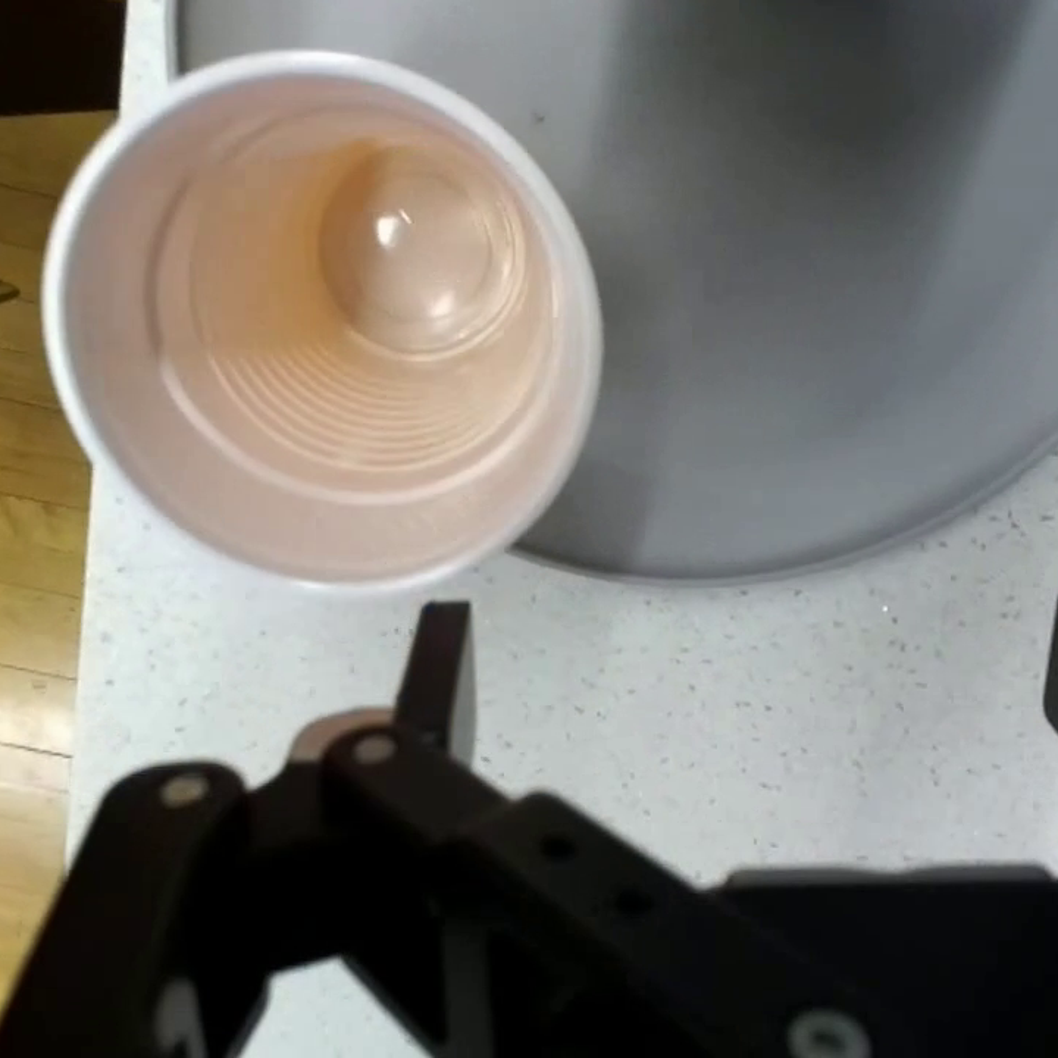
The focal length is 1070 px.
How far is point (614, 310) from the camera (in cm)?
29.6
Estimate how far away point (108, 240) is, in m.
0.189
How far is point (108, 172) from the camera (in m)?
0.179
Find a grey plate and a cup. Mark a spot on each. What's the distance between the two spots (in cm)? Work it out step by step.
Grey plate: pixel (894, 188), depth ≈ 28.2 cm
Cup: pixel (325, 318), depth ≈ 28.5 cm
Difference across the image ≈ 15.4 cm
Depth difference = 28.5 - 28.2 = 0.3 cm
Total distance = √(difference across the image² + depth difference²) = √(15.4² + 0.3²) = 15.4 cm
